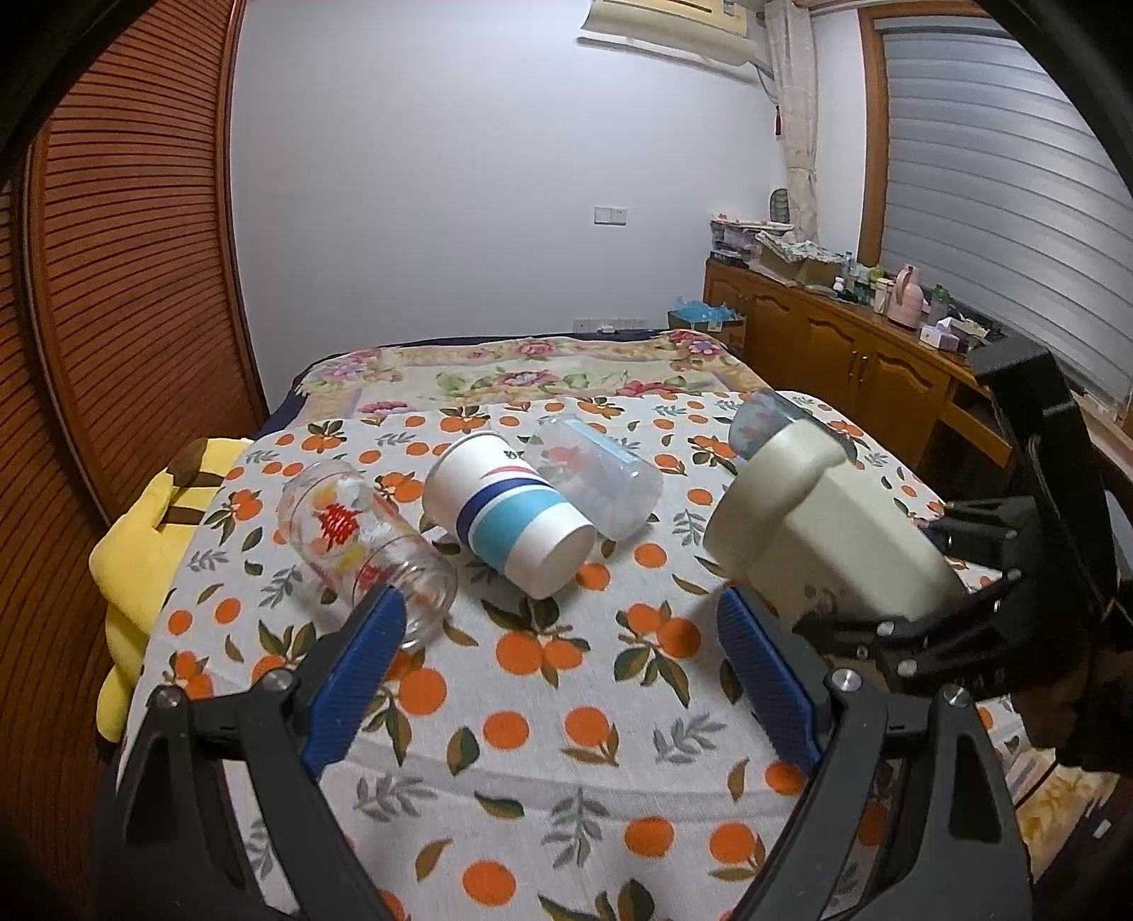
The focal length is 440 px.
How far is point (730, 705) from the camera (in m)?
0.18
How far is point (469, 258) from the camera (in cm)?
186.9
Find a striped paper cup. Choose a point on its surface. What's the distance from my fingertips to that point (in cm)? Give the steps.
Where the fingertips would meet: at (562, 584), depth ≈ 13.1 cm
Striped paper cup: at (486, 494), depth ≈ 22.6 cm
Forward = object depth - fingertip depth = 22.6 - 13.1 = 9.5 cm
Right of the fingertips ≈ -4.0 cm
Down from the fingertips ≈ -2.3 cm
Distance = sqrt(forward^2 + right^2 + down^2) = sqrt(9.5^2 + (-4.0)^2 + (-2.3)^2) = 10.6 cm
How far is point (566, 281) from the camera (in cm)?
205.6
